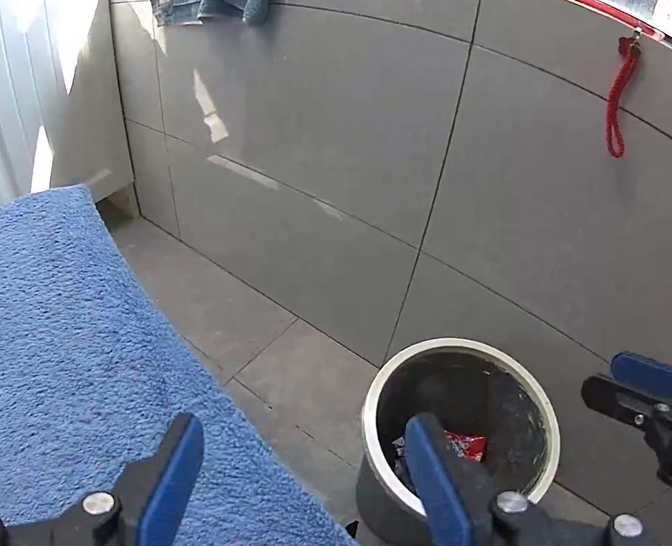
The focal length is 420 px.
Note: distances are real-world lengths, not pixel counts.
How far is it from the point at (207,450) over to the point at (636,334)?
51.8 cm
What's the distance from my viewpoint to the point at (122,228)?
105.4 cm
how far away is the point at (122,228) from the point at (366,276)
74.0 cm
Does the point at (463,92) lie beyond 90 cm of the camera? (Y/N)
N
